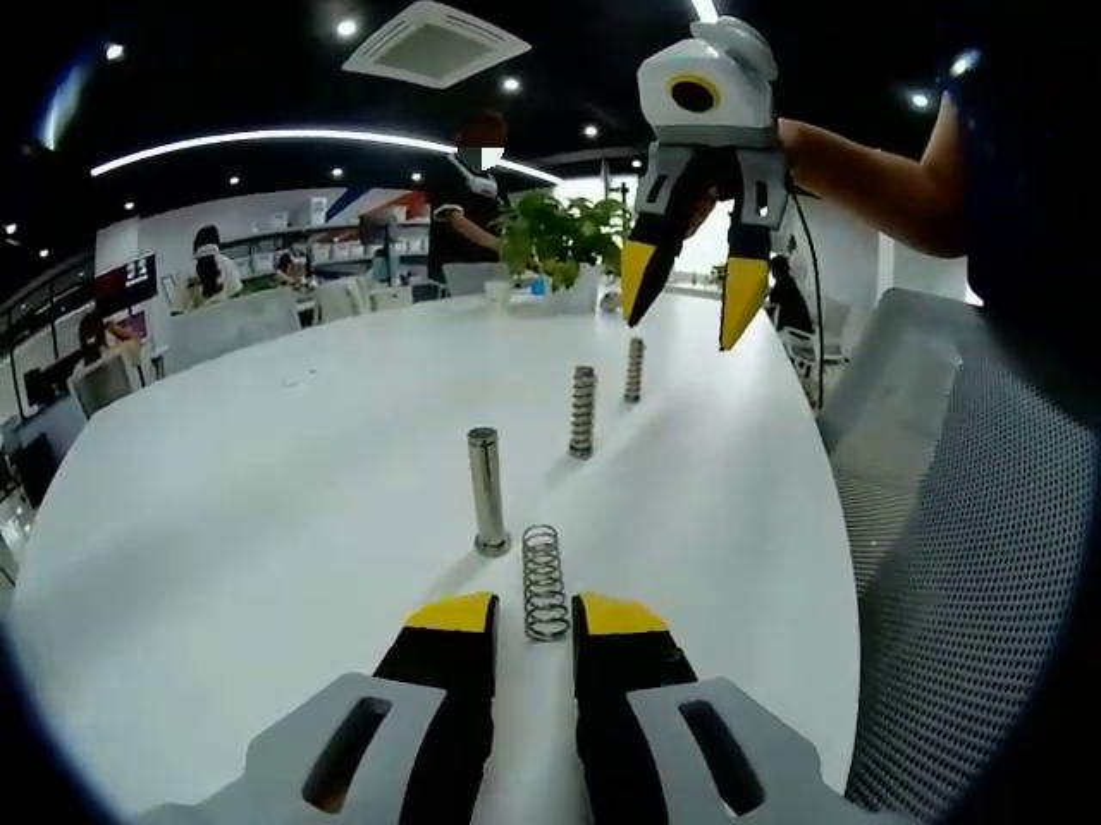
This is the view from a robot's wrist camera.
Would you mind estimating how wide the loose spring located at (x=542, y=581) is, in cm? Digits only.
1.7
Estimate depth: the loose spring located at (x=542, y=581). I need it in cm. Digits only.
14.3
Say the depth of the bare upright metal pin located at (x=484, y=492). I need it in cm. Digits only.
14.3
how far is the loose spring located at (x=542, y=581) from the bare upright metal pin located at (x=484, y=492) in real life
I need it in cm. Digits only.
4.5
